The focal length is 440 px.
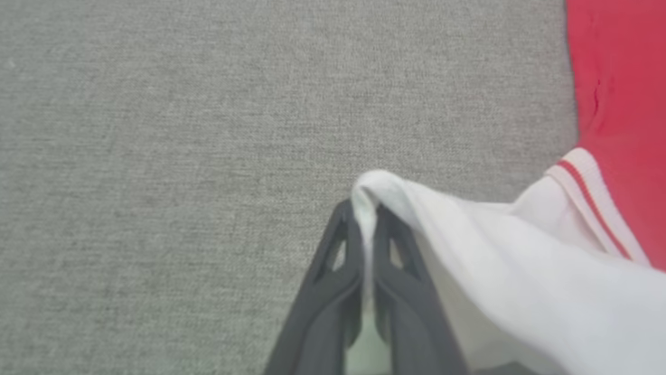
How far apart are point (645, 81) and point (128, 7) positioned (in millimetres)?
252

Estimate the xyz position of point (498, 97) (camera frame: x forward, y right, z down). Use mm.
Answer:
(179, 70, -39)

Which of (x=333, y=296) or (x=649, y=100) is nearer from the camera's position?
(x=333, y=296)

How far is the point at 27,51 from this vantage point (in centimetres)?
21.1

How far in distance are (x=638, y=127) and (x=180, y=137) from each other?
0.594 feet

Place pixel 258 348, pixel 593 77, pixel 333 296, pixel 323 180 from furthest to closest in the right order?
1. pixel 593 77
2. pixel 323 180
3. pixel 258 348
4. pixel 333 296

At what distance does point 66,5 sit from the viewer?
0.24m

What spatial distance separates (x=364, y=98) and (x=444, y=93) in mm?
34

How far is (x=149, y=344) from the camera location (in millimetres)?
129

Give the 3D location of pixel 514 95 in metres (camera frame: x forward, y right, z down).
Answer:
(0.180, 0.078, -0.040)

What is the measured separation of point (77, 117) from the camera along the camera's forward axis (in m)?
0.18

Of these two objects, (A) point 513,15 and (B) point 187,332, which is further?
(A) point 513,15

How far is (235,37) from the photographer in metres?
0.21

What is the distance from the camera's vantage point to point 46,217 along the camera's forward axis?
15.4 cm

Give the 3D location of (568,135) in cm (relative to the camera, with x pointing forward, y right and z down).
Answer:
(16.5, 9.4, -2.1)

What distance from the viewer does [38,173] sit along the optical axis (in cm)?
16.5

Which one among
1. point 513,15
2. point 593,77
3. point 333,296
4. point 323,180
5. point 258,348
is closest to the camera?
point 333,296

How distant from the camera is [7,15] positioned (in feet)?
0.77

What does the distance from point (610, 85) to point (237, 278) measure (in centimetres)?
17.5

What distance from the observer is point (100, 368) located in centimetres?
12.6

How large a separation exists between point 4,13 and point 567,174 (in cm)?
27.9

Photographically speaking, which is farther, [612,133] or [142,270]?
[612,133]

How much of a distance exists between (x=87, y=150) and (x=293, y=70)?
0.278ft
